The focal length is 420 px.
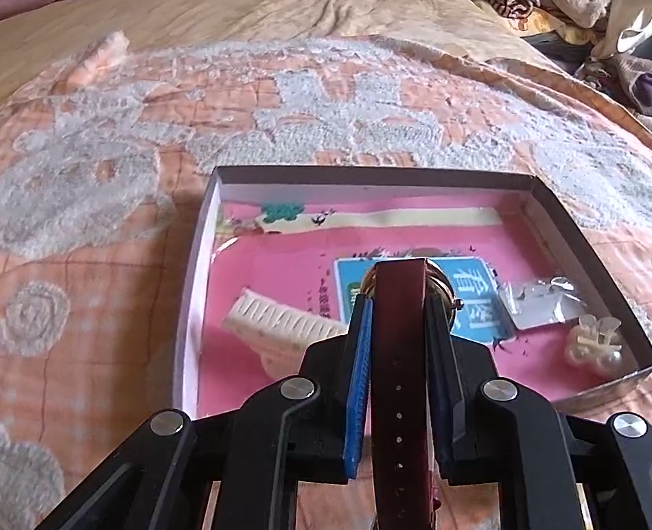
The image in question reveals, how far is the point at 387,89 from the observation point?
1.828 ft

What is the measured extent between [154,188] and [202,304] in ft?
0.473

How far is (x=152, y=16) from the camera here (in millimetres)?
788

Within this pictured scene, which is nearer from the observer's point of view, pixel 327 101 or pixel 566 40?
pixel 327 101

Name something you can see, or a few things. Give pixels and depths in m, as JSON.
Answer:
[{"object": "maroon watch strap", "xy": [401, 415], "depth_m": 0.100}, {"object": "pink-lined box", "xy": [576, 244], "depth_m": 0.314}]

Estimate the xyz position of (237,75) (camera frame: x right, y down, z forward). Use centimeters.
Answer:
(-13.4, -26.3, 55.1)

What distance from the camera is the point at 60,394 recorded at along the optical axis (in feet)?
0.743

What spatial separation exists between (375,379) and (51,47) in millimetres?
943

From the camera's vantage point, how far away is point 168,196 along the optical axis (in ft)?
1.167

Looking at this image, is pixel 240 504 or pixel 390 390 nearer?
pixel 240 504

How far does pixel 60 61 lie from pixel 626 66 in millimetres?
1757

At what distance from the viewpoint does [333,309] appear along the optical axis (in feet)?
0.952

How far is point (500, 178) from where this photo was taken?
367 millimetres

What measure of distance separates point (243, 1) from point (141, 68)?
483 millimetres

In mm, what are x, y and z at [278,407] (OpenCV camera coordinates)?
(-10, 28, 79)

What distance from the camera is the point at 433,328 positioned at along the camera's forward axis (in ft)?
0.344

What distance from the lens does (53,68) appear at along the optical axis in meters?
0.533

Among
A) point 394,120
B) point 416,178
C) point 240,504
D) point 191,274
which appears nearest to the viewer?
point 240,504
